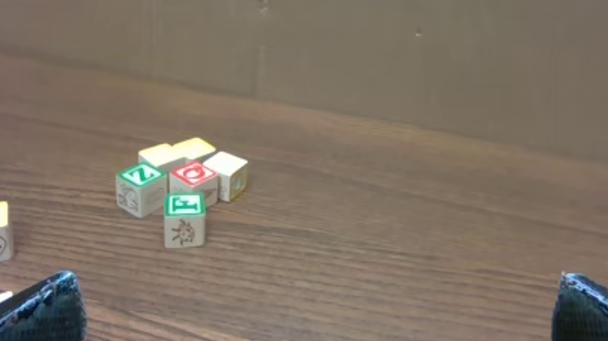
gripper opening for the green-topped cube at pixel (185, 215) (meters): 0.03
